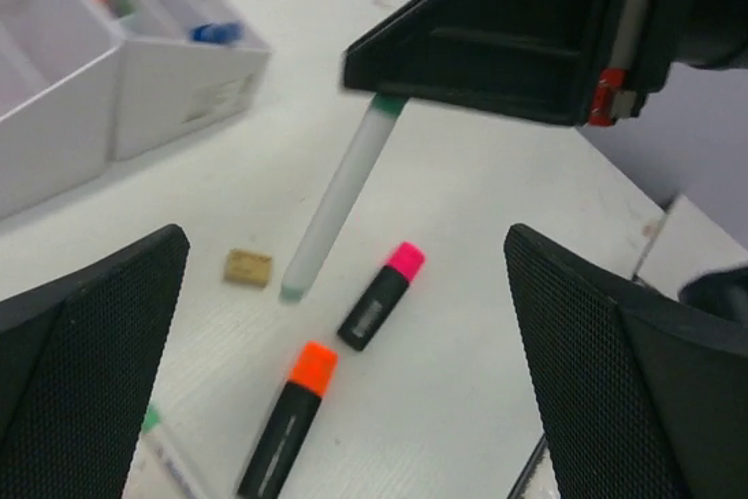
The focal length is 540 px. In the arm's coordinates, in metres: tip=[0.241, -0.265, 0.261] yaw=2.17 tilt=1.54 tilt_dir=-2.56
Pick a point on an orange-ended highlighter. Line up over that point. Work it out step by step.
Orange-ended highlighter: pixel (285, 431)
Spot straight below the gripper: (197, 453)
Error right in the image ~ 0.051 m
Error up in the image ~ 0.014 m
Image right, in the arm's axes = (cos(yaw), sin(yaw)) = (cos(2.17), sin(2.17)) = (-0.564, 0.826)
Image up, in the arm's axes = (-sin(yaw), cos(yaw)) = (-0.826, -0.564)
Move = error right * image right + error up * image up = 0.051 * (-0.564, 0.826) + 0.014 * (-0.826, -0.564) = (-0.040, 0.034) m
Goal = tip + move = (0.241, -0.265) + (-0.040, 0.034) = (0.201, -0.231) m
Length of the move = sqrt((-0.040)**2 + 0.034**2) = 0.052 m
Lined up before moving (within 0.02 m)? 0.052 >= 0.02, so no
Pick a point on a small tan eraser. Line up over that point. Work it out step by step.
Small tan eraser: pixel (248, 267)
Spot straight below the gripper: (197, 453)
Error right in the image ~ 0.012 m
Error up in the image ~ 0.125 m
Image right, in the arm's axes = (cos(yaw), sin(yaw)) = (cos(2.17), sin(2.17)) = (-0.564, 0.826)
Image up, in the arm's axes = (-sin(yaw), cos(yaw)) = (-0.826, -0.564)
Move = error right * image right + error up * image up = 0.012 * (-0.564, 0.826) + 0.125 * (-0.826, -0.564) = (-0.110, -0.061) m
Goal = tip + move = (0.241, -0.265) + (-0.110, -0.061) = (0.131, -0.326) m
Length of the move = sqrt((-0.110)**2 + (-0.061)**2) = 0.126 m
Lined up before moving (within 0.02 m)? 0.126 >= 0.02, so no
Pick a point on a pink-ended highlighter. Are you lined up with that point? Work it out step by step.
Pink-ended highlighter: pixel (384, 290)
Spot straight below the gripper: (197, 453)
Error right in the image ~ 0.121 m
Error up in the image ~ 0.123 m
Image right, in the arm's axes = (cos(yaw), sin(yaw)) = (cos(2.17), sin(2.17)) = (-0.564, 0.826)
Image up, in the arm's axes = (-sin(yaw), cos(yaw)) = (-0.826, -0.564)
Move = error right * image right + error up * image up = 0.121 * (-0.564, 0.826) + 0.123 * (-0.826, -0.564) = (-0.170, 0.031) m
Goal = tip + move = (0.241, -0.265) + (-0.170, 0.031) = (0.071, -0.234) m
Length of the move = sqrt((-0.170)**2 + 0.031**2) = 0.173 m
Lined up (within 0.02 m)? 0.173 >= 0.02, so no
